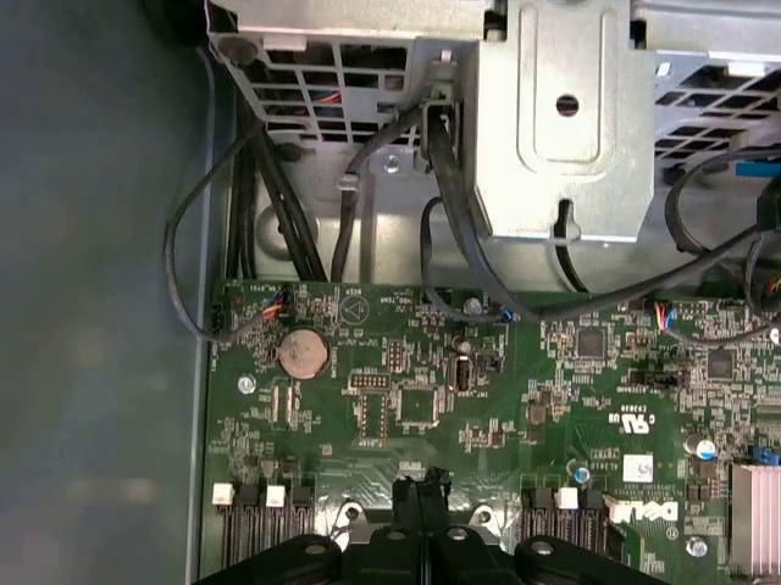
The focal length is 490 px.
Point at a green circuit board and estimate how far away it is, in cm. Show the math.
Pixel: (514, 405)
Endpoints: (206, 427), (748, 446)
Apparent size = sqrt((748 - 206)^2 + (446 - 427)^2) = 542 px
Real size: about 23.5 cm
Distance from the camera = focal length * real size / apparent size = 490 * 23.5 / 542 = 21.2 cm
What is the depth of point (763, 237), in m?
0.203
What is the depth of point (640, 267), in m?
0.225
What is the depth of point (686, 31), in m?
0.133
